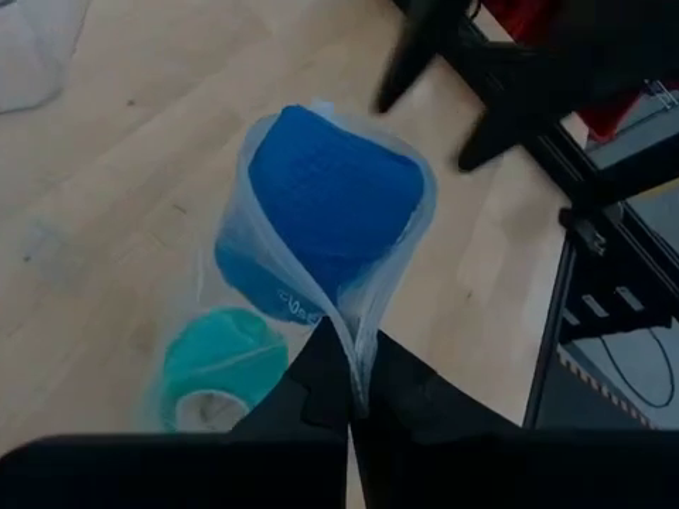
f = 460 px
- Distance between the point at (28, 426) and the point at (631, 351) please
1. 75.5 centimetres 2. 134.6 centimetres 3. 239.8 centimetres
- 3
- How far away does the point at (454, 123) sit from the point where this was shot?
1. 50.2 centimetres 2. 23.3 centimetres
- 1
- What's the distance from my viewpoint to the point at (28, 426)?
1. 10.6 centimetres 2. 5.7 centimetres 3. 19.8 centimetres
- 3
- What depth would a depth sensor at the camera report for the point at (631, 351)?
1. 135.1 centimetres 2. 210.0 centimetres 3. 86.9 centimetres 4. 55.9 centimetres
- 2
